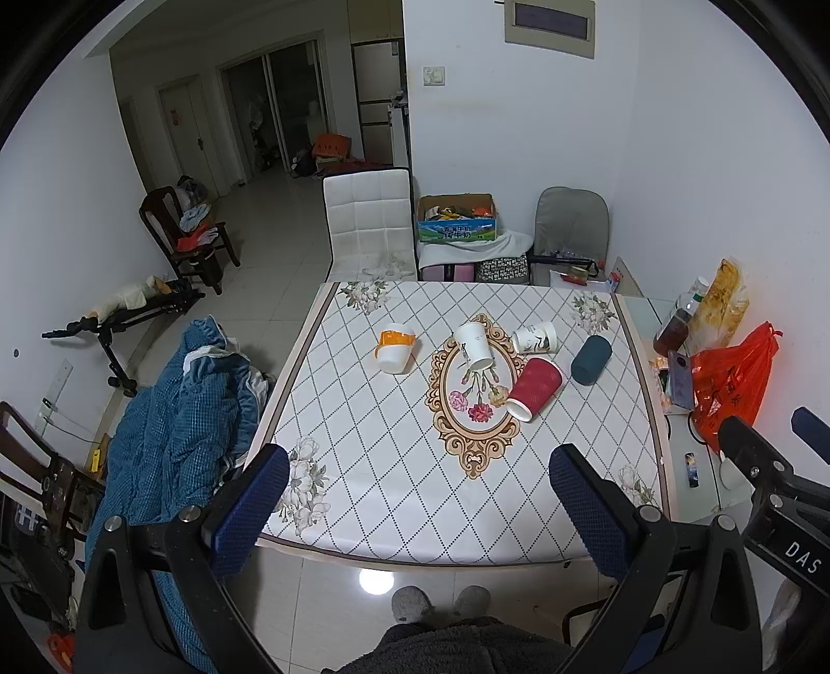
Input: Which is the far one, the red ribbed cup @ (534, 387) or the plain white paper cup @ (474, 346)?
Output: The plain white paper cup
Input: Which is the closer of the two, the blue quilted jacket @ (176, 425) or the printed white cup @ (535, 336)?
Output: The printed white cup
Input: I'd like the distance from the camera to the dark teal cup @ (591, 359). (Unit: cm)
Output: 58.8cm
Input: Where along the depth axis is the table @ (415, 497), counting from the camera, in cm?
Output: 50.0cm
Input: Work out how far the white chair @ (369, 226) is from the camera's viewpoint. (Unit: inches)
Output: 53.1in
